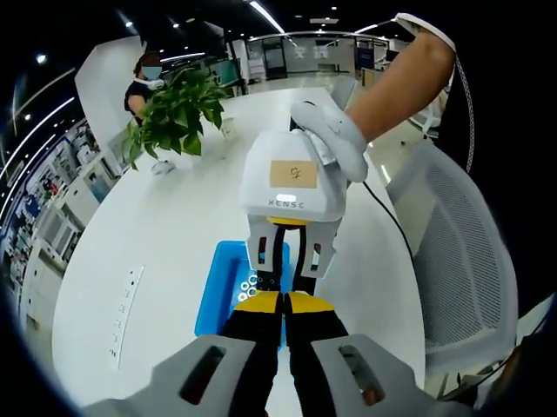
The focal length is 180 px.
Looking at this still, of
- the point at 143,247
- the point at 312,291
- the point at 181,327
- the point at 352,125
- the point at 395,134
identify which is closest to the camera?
the point at 352,125

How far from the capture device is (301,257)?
16.9 centimetres

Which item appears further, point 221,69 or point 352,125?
point 221,69

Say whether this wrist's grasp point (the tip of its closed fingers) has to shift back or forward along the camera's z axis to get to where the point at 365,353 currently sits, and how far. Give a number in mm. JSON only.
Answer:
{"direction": "back", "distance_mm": 72}

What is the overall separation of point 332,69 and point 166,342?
22.562 feet

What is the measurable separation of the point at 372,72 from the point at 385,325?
5.383 m

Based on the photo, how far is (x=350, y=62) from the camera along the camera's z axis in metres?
4.283

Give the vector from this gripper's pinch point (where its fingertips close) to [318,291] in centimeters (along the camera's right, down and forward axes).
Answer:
(5.6, 7.4, 15.3)

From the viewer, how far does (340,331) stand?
61 millimetres

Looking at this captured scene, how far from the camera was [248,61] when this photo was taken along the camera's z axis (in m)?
4.765

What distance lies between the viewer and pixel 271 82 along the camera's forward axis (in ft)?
16.449

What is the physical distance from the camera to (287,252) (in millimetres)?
278

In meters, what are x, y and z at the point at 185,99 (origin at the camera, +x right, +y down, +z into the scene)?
(-0.263, -0.300, 0.387)

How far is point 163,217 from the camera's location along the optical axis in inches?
17.32

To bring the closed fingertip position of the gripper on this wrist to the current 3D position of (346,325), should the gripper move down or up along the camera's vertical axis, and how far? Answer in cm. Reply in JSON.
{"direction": "down", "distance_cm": 11.7}

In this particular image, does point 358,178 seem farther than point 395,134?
No

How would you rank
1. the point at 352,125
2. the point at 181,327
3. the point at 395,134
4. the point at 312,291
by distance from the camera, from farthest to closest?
1. the point at 395,134
2. the point at 181,327
3. the point at 312,291
4. the point at 352,125

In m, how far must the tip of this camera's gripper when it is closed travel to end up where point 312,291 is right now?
0.061

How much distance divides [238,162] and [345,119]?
0.522 meters

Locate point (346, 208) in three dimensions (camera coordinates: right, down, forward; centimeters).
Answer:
(14.0, 0.0, 37.8)

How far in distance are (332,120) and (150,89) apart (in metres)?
1.488

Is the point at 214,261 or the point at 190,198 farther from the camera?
the point at 190,198

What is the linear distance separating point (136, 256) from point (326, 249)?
0.469 meters

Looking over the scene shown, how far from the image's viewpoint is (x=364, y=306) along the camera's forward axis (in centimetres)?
23.8

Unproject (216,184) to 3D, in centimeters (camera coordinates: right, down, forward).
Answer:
(-18.9, -7.0, 50.2)

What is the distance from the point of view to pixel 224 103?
1310 mm

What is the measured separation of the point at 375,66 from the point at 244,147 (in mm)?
5629
